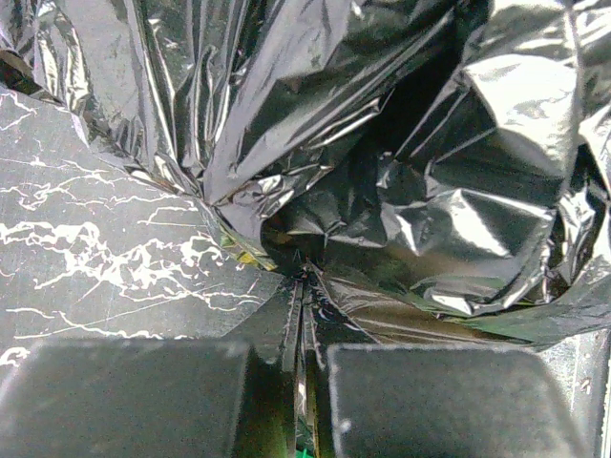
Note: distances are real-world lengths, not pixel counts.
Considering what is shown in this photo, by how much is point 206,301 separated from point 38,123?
0.273m

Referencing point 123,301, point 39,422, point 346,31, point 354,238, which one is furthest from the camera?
point 123,301

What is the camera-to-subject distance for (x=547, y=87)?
8.2 cm

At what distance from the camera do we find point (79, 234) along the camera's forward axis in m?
0.391

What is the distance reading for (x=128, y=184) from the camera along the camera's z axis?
1.283 feet

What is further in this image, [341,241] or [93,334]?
[93,334]

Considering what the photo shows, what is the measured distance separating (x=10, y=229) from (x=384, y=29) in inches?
18.22

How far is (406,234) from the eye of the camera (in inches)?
4.08

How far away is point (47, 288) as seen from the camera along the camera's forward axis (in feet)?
1.278

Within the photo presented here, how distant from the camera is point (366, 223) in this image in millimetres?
108

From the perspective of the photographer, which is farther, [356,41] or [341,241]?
[341,241]

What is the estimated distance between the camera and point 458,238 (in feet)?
0.323

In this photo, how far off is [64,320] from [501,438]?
0.453 m

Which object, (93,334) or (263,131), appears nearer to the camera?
(263,131)

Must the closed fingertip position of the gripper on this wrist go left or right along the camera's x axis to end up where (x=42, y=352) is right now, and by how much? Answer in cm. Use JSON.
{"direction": "left", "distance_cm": 2.3}

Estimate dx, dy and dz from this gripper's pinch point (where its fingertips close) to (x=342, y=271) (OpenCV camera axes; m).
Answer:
(0.013, -0.007, -0.030)

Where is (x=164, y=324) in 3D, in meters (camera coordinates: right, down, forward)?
(-0.145, 0.094, 0.377)

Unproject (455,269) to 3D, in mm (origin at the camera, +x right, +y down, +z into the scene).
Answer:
(41, 10, 102)

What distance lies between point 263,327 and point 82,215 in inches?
15.06

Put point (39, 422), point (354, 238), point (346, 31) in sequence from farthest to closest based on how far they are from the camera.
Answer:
point (354, 238), point (346, 31), point (39, 422)

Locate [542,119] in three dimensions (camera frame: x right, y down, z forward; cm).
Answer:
(5.3, -2.6, 8.3)

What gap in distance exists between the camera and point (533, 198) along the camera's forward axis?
91mm

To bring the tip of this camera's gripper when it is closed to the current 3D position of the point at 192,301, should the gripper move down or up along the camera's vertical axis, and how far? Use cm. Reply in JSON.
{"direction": "down", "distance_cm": 5.0}

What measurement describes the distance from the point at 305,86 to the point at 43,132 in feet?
1.417

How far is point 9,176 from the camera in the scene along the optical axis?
15.83 inches

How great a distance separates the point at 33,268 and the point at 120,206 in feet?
0.379

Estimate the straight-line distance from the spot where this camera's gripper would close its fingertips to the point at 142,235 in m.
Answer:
0.291
